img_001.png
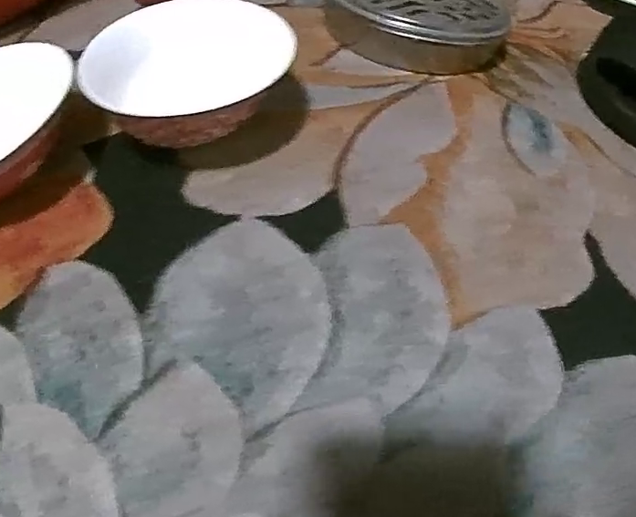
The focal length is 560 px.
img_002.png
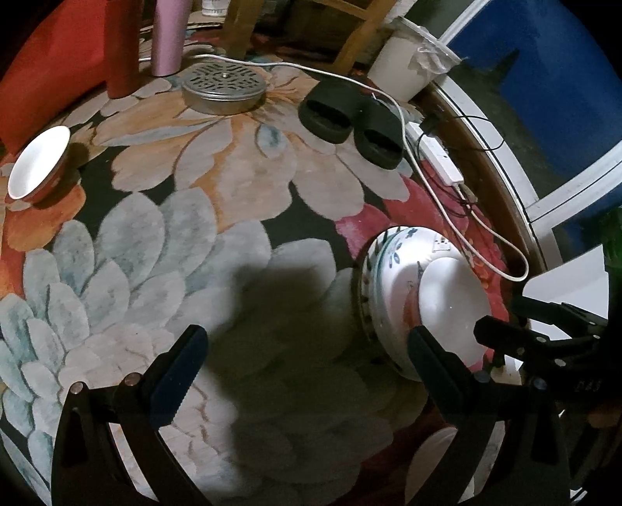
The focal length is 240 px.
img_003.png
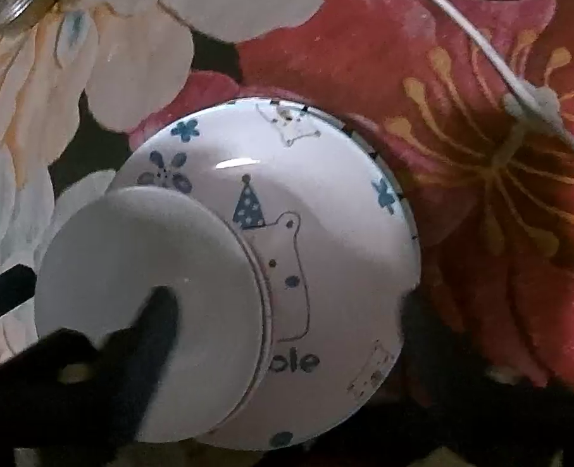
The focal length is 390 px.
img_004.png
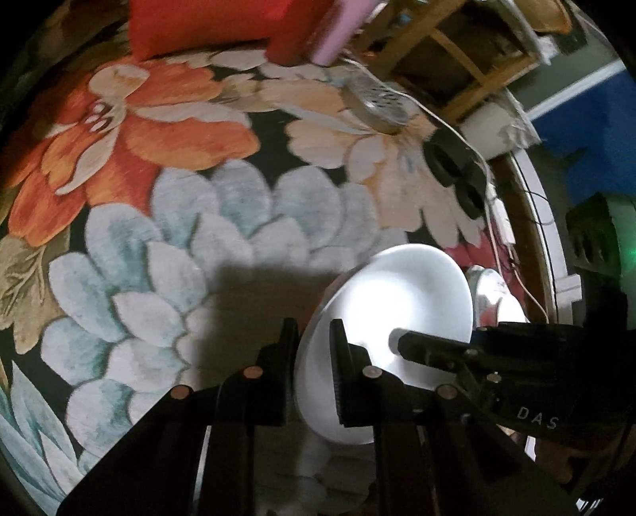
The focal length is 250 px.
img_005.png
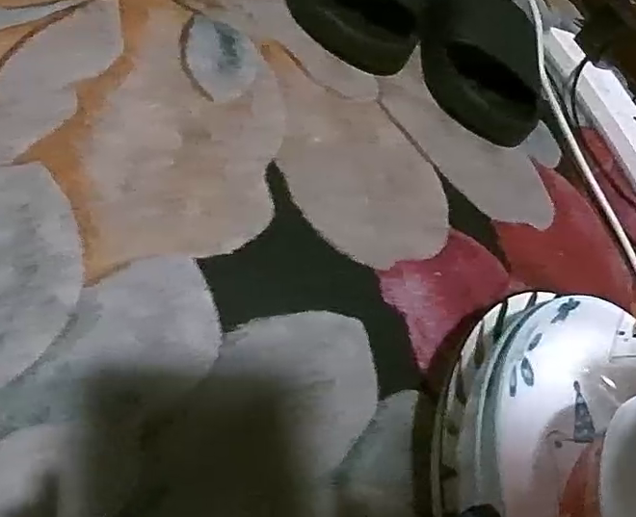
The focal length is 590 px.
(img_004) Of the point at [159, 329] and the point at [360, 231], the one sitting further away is the point at [360, 231].
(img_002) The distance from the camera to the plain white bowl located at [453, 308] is 20 centimeters.
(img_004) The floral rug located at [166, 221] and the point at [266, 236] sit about 10 centimeters from each other.
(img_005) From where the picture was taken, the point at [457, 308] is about 31 centimeters away.
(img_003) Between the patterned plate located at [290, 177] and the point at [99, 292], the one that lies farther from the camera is the patterned plate located at [290, 177].
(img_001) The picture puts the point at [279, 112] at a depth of 33 centimeters.
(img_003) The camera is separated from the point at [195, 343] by 15 centimeters.
